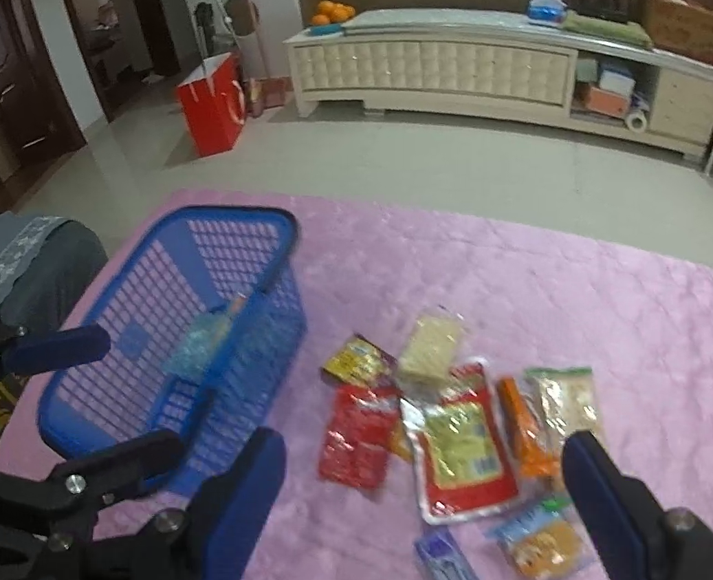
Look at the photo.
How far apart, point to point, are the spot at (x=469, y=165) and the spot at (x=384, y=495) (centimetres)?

122.5

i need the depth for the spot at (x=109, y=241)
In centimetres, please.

146.7

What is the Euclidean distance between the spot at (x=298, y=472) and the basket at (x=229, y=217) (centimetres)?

23.8

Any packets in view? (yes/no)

yes

